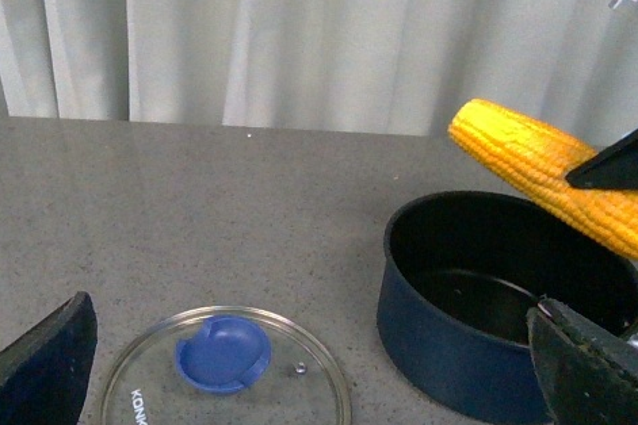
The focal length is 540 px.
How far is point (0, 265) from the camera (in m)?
0.482
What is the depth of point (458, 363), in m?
0.332
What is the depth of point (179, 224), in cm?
54.3
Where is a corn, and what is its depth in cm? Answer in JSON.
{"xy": [531, 153], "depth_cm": 34.4}
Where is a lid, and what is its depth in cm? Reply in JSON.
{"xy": [226, 409], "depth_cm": 35.6}
